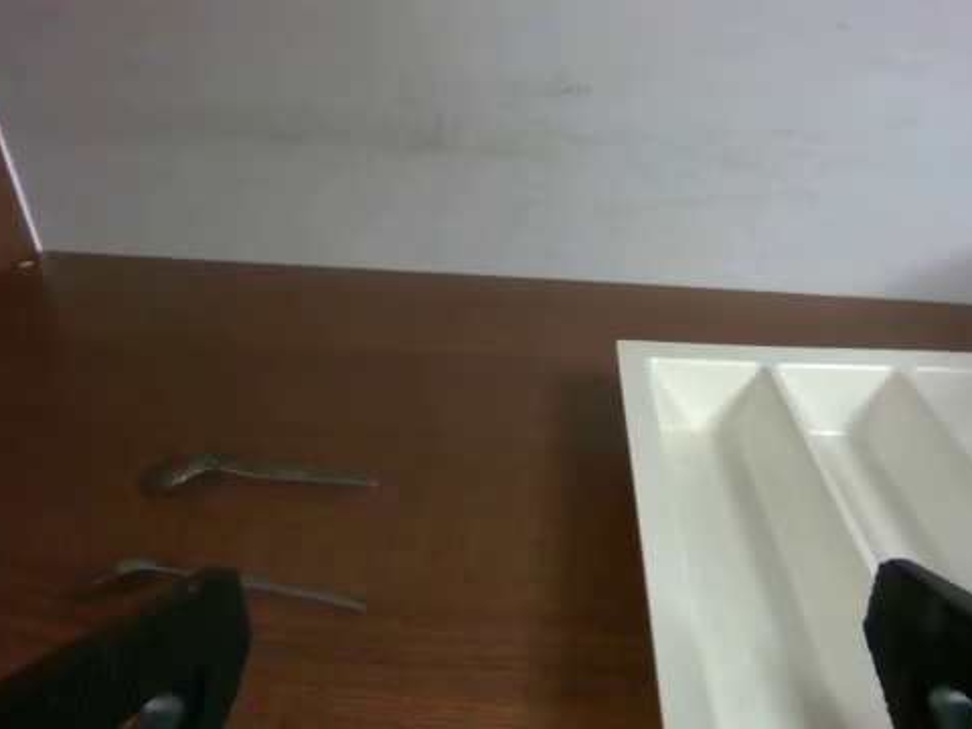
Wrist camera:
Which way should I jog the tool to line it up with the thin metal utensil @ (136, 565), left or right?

left

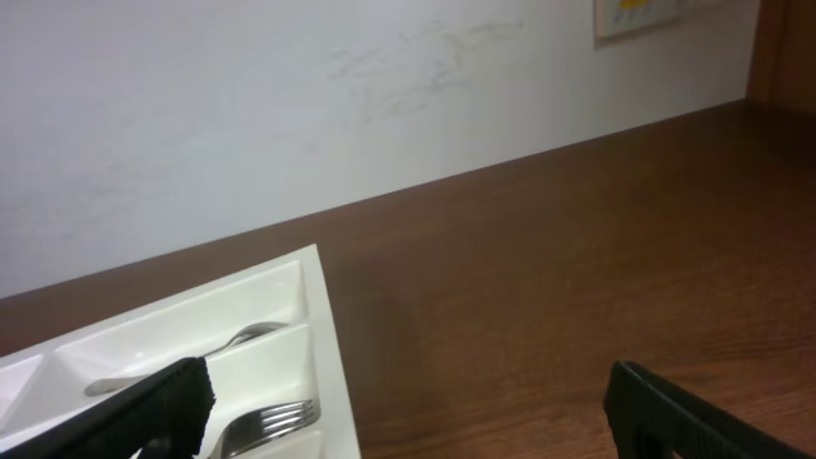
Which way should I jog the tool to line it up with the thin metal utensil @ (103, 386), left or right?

left

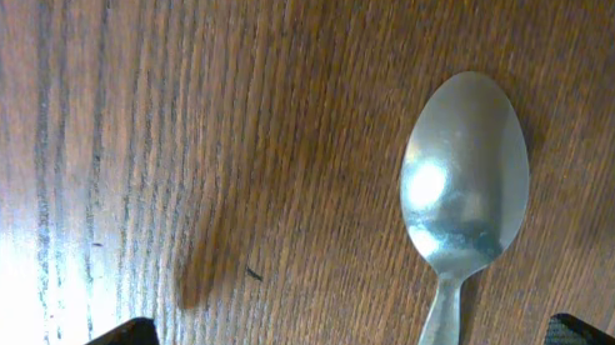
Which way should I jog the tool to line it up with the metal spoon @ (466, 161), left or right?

right

